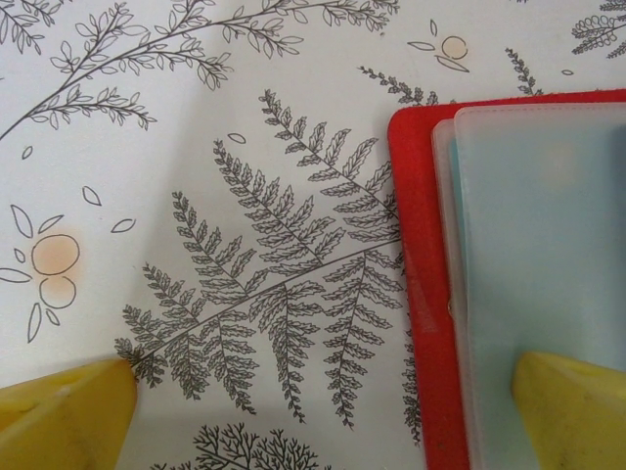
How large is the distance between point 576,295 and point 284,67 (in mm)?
99

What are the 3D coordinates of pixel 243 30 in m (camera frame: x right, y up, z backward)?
(-0.021, 0.059, -0.110)

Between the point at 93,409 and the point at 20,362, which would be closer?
the point at 93,409

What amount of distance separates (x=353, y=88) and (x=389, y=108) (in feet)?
0.038

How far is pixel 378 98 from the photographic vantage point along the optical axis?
10.8 centimetres

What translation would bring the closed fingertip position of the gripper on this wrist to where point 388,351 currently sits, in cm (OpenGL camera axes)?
(1.7, 0.4, -0.7)

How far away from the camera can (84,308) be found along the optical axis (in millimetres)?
101

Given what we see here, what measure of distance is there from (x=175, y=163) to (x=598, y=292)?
0.378 ft

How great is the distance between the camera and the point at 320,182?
0.105m

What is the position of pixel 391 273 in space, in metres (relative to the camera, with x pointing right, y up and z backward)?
(0.020, -0.010, -0.103)

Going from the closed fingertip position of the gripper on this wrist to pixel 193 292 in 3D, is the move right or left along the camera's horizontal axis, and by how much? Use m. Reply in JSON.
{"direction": "left", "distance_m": 0.035}

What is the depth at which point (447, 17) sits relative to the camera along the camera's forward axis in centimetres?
11.1

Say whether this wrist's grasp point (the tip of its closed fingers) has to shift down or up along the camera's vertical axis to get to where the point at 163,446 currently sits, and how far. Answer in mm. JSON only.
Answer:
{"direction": "down", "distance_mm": 20}

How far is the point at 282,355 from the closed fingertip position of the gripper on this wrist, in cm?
1.3

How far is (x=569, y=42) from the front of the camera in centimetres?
11.1

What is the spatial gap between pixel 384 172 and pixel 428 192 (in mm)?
14

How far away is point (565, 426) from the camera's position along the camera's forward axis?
2.98 inches

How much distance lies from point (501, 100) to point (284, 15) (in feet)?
0.221

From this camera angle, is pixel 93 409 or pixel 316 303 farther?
pixel 316 303

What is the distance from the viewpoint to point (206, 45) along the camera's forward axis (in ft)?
0.357

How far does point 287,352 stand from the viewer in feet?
0.329

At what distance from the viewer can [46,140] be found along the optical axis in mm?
105

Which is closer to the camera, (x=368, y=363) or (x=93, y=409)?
(x=93, y=409)

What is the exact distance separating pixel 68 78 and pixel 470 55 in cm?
11.6

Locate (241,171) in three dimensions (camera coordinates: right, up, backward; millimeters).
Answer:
(-21, 18, -105)
